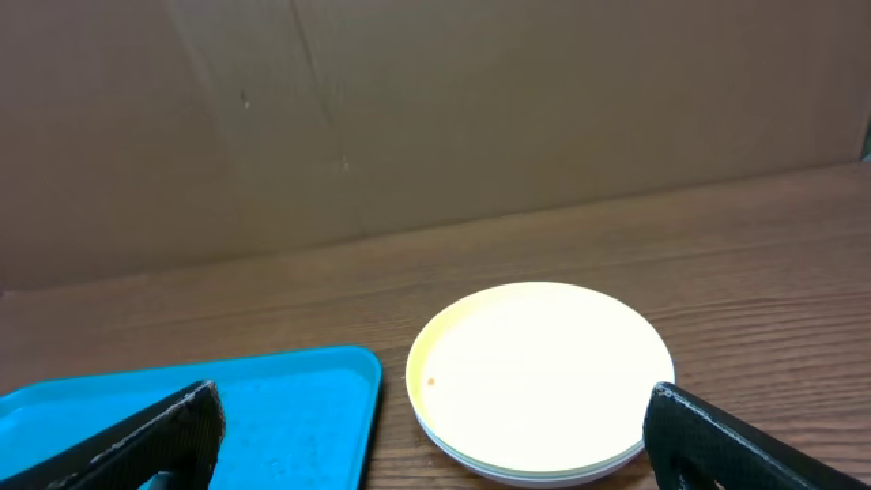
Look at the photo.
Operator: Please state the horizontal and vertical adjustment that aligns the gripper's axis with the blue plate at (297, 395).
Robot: 4.5 in to the left, 7.9 in down
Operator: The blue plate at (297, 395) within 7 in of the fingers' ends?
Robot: no
